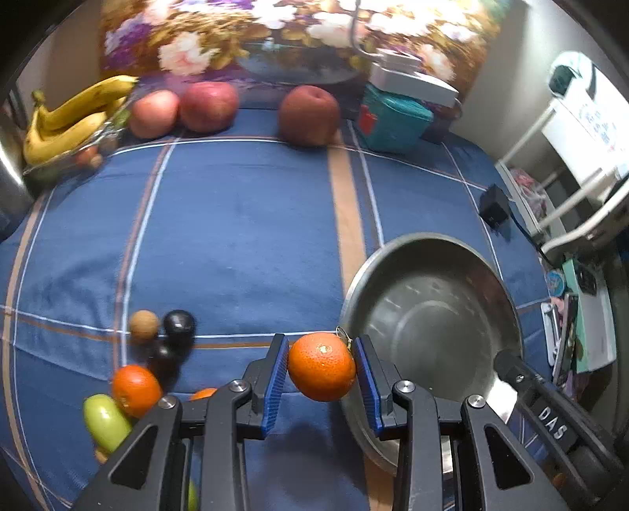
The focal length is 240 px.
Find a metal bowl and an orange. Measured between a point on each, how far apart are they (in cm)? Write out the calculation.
Metal bowl: pixel (435, 313), depth ~ 22.2 cm
Orange: pixel (322, 368), depth ~ 9.7 cm
Gap in the image plane ~ 11.7 cm
Depth gap = 22.2 - 9.7 = 12.5 cm
Total distance = sqrt(gap in the image plane**2 + depth gap**2) = sqrt(11.7**2 + 12.5**2) = 17.1 cm
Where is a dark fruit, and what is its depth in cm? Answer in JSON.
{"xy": [180, 325], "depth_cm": 14.8}
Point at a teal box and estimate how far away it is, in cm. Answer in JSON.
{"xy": [392, 123], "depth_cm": 24.9}
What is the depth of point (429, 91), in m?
0.215
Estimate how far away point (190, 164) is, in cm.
21.7
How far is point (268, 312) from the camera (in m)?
0.184
